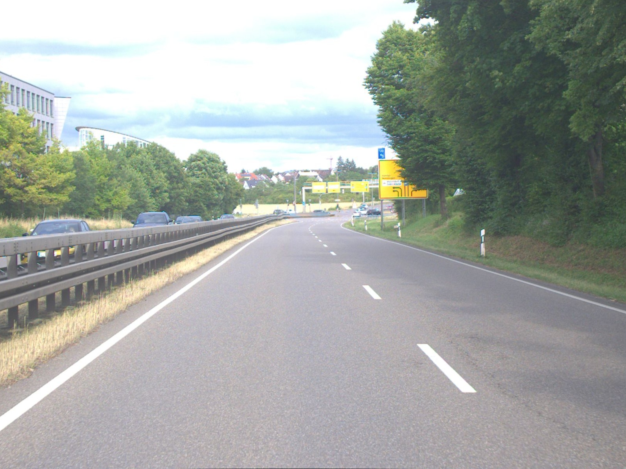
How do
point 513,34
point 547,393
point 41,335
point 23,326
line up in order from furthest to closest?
1. point 513,34
2. point 23,326
3. point 41,335
4. point 547,393

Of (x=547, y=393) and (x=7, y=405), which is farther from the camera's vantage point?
(x=547, y=393)

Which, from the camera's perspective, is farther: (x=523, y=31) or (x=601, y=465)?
(x=523, y=31)

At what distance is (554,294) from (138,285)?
7895 mm

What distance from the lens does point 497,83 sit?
4590 cm

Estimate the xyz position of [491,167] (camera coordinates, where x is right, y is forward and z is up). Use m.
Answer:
(9.07, 68.25, 3.38)

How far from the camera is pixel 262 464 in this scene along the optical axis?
7.98 metres

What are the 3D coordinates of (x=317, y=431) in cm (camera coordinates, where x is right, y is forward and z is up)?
(3, 933, -136)

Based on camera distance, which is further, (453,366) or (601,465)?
(453,366)

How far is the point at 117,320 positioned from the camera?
1824 centimetres

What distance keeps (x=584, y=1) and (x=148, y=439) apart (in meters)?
25.1

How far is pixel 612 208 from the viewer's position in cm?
4412

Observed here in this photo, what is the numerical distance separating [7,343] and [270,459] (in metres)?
7.27

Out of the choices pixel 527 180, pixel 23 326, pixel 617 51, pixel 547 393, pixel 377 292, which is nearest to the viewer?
pixel 547 393

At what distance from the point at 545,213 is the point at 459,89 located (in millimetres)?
6464

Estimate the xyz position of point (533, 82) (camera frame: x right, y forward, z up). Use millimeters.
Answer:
(7107, 43412, 4890)

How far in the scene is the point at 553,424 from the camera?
9.69 metres

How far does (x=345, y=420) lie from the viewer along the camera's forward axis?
9.77m

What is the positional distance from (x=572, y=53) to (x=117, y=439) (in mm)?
30147

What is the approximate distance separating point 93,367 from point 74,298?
7948mm

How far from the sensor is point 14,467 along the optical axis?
8.00m

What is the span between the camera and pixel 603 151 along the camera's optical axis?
4491cm

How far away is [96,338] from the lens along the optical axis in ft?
52.4
